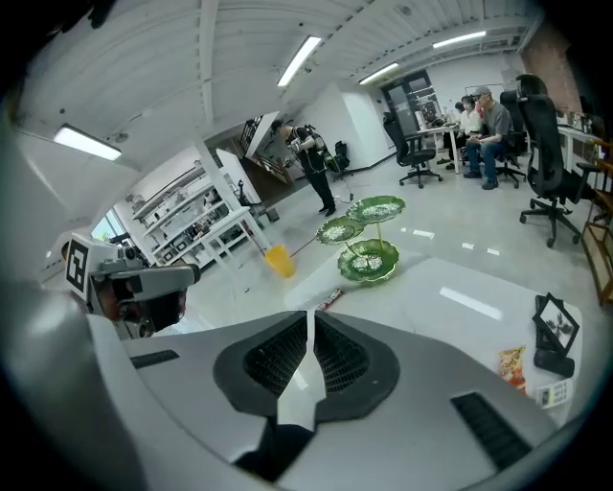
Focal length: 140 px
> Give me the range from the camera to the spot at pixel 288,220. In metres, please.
Roughly 2.993 metres
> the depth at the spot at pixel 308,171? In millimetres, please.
Roughly 2037 millimetres
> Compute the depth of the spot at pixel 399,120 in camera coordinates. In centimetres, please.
Roughly 386.2 centimetres
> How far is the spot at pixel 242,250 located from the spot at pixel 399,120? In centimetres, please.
Roughly 661.1 centimetres
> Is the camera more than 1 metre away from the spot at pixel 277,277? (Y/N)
Y
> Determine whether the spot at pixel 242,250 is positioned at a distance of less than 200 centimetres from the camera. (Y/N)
N
